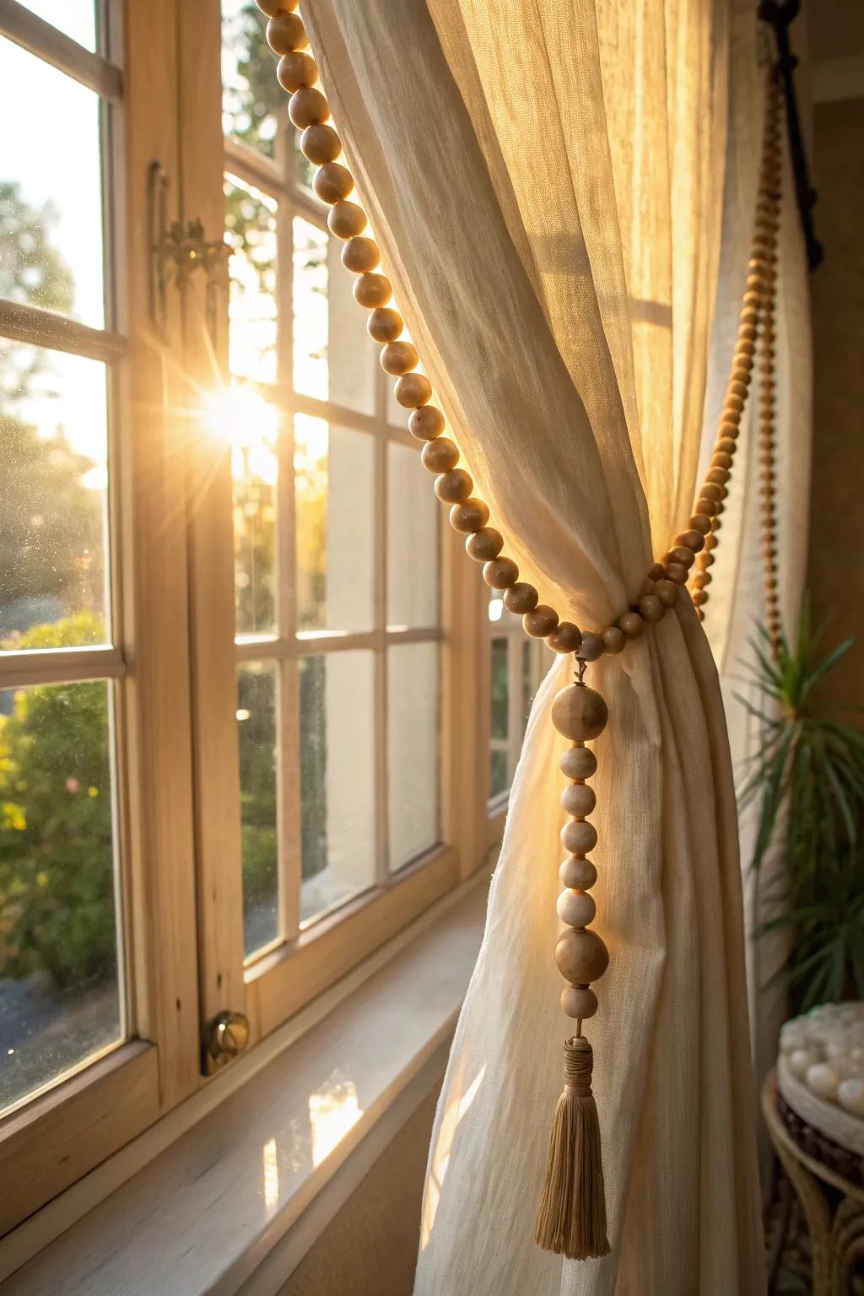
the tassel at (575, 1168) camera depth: 653 mm
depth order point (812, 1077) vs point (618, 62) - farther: point (812, 1077)
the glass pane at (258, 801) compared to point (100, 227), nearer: point (100, 227)
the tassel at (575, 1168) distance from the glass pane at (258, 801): 474 mm
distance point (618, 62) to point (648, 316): 187 mm
